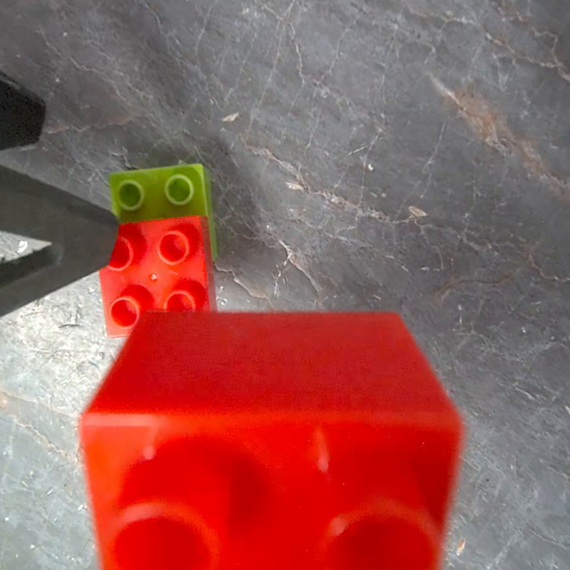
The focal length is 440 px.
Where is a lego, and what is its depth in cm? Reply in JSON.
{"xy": [156, 275], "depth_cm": 13.0}
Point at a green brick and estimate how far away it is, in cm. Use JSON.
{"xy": [152, 194], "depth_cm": 14.3}
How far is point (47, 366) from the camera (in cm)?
17.1
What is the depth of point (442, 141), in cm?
16.3
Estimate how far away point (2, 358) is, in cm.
17.1
